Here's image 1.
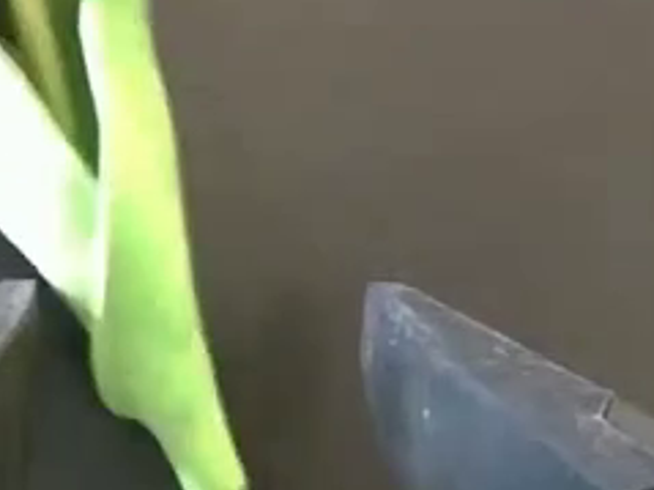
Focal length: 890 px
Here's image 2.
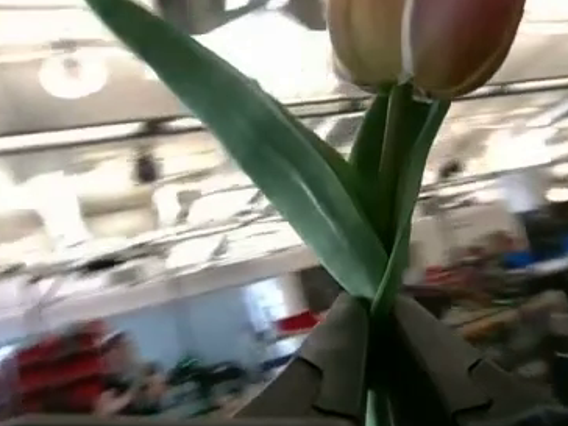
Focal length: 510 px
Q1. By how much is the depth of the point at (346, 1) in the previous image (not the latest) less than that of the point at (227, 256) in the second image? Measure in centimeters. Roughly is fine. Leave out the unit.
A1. 439

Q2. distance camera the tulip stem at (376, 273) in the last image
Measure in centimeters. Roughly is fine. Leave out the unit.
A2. 10

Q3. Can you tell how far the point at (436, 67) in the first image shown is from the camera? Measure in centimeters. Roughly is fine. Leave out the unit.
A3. 14

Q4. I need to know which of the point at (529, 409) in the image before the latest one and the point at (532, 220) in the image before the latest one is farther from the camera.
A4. point at (532, 220) in the image before the latest one

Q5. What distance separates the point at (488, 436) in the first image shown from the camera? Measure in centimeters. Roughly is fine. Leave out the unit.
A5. 8

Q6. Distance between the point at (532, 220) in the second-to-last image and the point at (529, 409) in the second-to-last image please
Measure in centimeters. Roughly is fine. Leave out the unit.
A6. 7

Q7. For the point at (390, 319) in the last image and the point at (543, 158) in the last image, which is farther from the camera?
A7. point at (543, 158) in the last image

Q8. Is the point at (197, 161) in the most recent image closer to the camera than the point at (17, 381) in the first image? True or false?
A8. False.

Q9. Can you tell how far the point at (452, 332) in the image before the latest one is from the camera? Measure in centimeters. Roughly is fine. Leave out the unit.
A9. 9

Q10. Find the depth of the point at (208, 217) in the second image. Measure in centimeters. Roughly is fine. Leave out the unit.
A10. 451

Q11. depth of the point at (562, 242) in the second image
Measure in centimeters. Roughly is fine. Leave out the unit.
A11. 446

